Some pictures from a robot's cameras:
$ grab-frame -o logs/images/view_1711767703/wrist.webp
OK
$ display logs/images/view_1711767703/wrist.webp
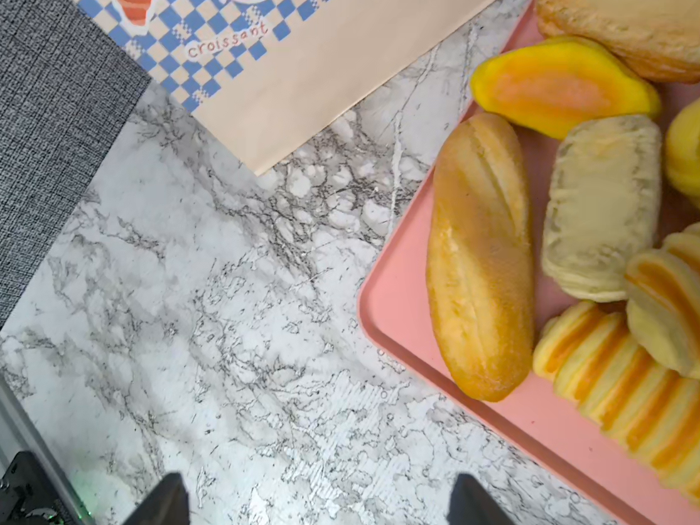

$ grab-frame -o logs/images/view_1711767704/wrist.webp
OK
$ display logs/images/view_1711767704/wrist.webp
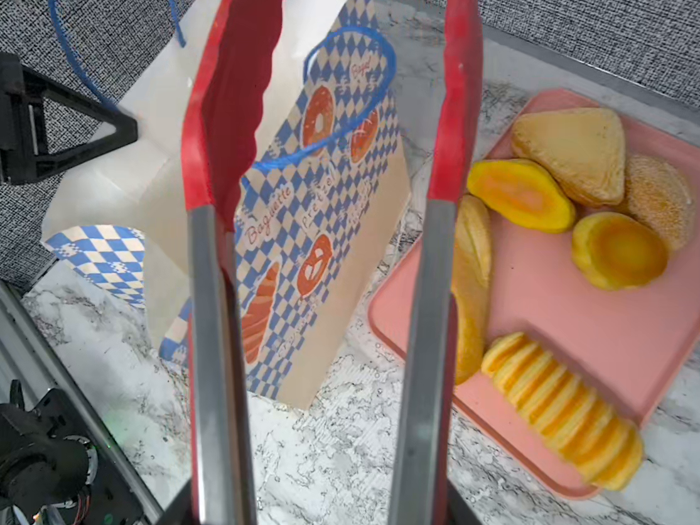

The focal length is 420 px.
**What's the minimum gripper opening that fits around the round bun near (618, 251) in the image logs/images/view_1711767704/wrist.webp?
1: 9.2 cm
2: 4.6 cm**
1

